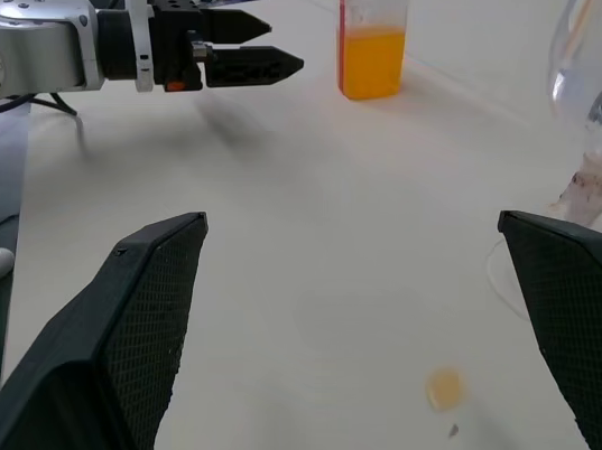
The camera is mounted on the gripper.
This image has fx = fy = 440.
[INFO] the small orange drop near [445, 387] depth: 19 centimeters.
